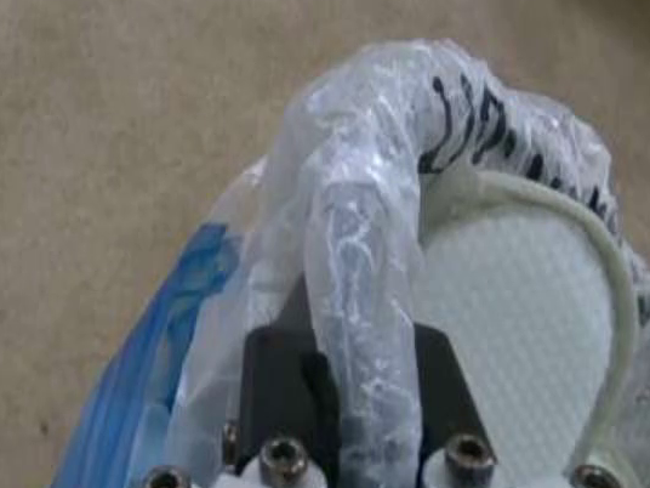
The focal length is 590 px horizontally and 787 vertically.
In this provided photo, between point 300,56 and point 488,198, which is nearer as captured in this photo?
point 488,198

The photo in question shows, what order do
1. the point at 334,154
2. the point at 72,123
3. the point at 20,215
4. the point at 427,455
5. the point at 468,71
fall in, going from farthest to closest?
the point at 72,123, the point at 20,215, the point at 468,71, the point at 334,154, the point at 427,455

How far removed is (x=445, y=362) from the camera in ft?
0.37

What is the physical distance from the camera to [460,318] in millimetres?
160

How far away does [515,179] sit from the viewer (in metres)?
0.17

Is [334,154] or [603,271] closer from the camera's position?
[334,154]

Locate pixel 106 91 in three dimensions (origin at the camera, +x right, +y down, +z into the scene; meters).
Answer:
(-0.217, -0.113, 0.575)

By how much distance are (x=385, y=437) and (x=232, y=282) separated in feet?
0.20

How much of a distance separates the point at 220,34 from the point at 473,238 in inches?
23.15

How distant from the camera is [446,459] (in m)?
0.09

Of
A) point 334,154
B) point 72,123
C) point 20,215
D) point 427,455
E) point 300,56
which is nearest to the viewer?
point 427,455

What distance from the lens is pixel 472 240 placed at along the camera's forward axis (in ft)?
0.53

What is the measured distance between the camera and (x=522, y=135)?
175 millimetres

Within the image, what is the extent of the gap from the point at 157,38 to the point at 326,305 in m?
0.60

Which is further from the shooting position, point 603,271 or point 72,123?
point 72,123

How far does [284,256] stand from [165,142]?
1.557ft

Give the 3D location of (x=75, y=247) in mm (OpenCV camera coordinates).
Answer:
(-206, 1, 469)

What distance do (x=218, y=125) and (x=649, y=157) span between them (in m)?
0.70

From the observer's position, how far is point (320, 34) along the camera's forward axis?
0.78 meters

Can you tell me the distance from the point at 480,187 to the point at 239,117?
19.50 inches

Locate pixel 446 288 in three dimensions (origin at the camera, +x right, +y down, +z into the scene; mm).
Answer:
(32, 9, 159)

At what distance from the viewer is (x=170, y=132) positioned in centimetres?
57.9

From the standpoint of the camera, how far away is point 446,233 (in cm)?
16.0
